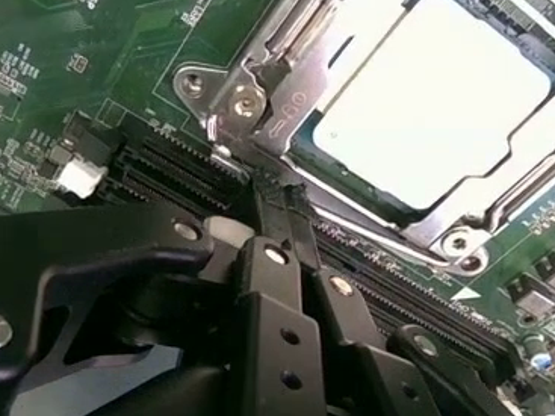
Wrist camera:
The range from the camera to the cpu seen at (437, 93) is 14.0 centimeters.
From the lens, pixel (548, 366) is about 19.9 centimeters away.
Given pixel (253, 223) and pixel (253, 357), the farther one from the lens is pixel (253, 223).
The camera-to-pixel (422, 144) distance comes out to 14.7 centimeters.
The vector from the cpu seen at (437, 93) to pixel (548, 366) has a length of 11.1 centimeters.
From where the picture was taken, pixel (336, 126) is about 14.4 centimeters away.
